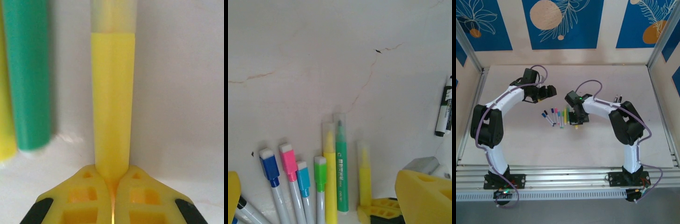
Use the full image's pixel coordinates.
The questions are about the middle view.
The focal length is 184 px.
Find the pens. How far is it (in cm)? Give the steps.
Position in the image: (341, 163)
Opposite edges: (339, 113), (343, 212)
Size in pixels = √((343 − 339)² + (212 − 113)²) = 99 px
Real size ≈ 12.8 cm
Distance = focal length × real size ÷ size in pixels = 184 × 12.8 ÷ 99 = 23.8 cm
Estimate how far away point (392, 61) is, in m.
0.289
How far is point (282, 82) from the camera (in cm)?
19.3
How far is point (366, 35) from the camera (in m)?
0.254
